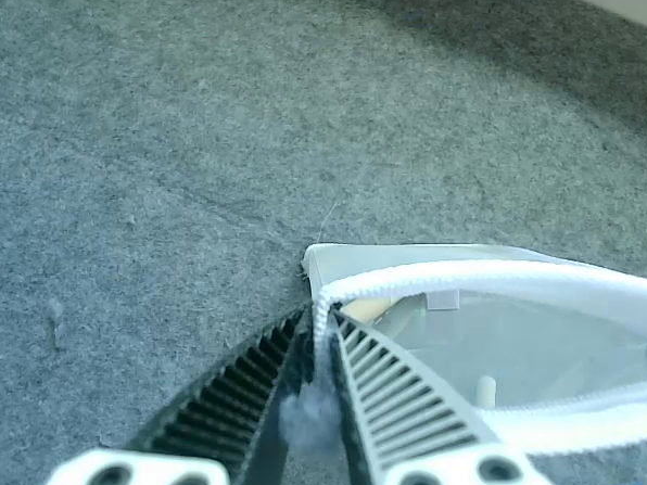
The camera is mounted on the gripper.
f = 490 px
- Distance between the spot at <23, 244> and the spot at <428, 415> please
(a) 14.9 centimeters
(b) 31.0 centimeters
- (b) 31.0 centimeters
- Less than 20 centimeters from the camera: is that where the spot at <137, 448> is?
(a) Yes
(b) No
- (a) Yes
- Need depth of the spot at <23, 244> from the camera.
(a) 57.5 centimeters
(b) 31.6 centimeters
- (b) 31.6 centimeters
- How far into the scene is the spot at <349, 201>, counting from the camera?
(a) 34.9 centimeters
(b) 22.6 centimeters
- (a) 34.9 centimeters
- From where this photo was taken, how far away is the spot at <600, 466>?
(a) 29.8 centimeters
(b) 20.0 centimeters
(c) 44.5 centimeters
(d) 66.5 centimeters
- (a) 29.8 centimeters
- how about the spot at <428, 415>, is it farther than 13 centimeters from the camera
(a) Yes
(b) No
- (b) No
